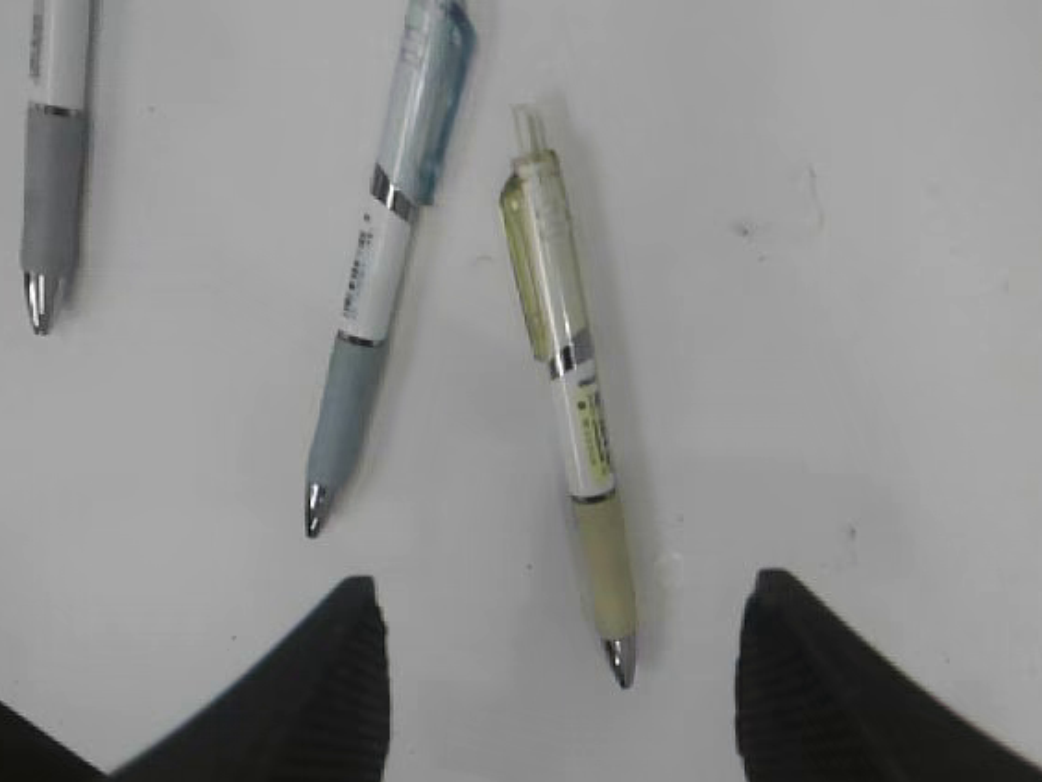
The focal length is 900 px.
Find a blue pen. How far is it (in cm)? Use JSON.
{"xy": [383, 259], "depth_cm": 21.7}
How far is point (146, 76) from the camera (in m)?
0.221
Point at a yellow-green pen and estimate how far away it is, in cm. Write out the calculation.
Location: (568, 392)
Opposite edges: (517, 109), (621, 685)
Size in pixels = √((621 − 517)² + (685 − 109)²) = 585 px
True size ≈ 14.9 cm
Depth = focal length × true size / size in pixels = 900 × 14.9 / 585 = 22.9 cm
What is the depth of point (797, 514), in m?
0.236
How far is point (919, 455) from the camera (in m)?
0.231
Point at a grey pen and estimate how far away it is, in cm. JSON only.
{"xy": [52, 130], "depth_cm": 21.9}
